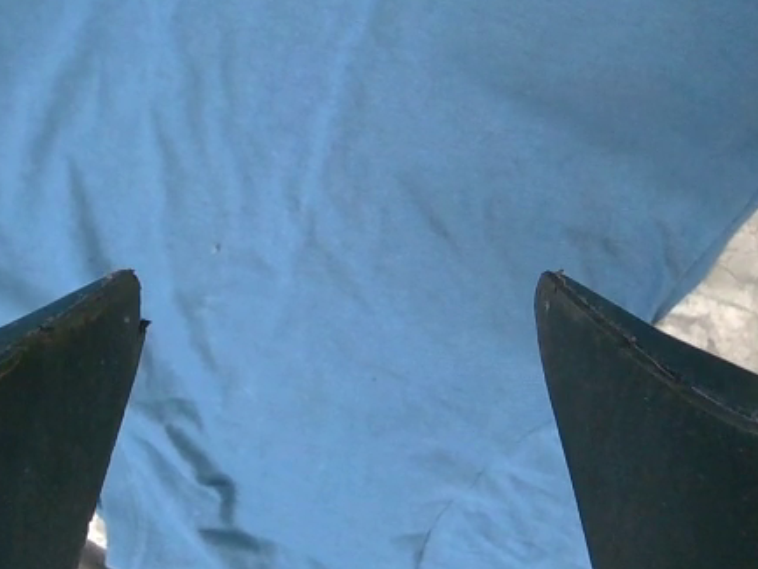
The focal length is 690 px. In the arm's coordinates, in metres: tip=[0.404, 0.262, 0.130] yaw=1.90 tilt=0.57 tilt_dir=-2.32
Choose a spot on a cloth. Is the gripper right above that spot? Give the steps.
Cloth: at (350, 60)
Where the gripper would land: (439, 148)
Offset right in the image ≈ -0.033 m
Offset up in the image ≈ 0.029 m
Image right, in the arm's axes = (cos(yaw), sin(yaw)) = (cos(1.90), sin(1.90)) = (-0.323, 0.946)
Image up, in the arm's axes = (-sin(yaw), cos(yaw)) = (-0.946, -0.323)
Move = offset right × image right + offset up × image up = -0.033 × (-0.323, 0.946) + 0.029 × (-0.946, -0.323) = (-0.017, -0.041) m
Target = tip + move = (0.404, 0.262) + (-0.017, -0.041) = (0.387, 0.221) m
Distance to move = √((-0.017)² + (-0.041)²) = 0.044 m
Lined up (within 0.02 m)? 0.044 ≥ 0.02, so no
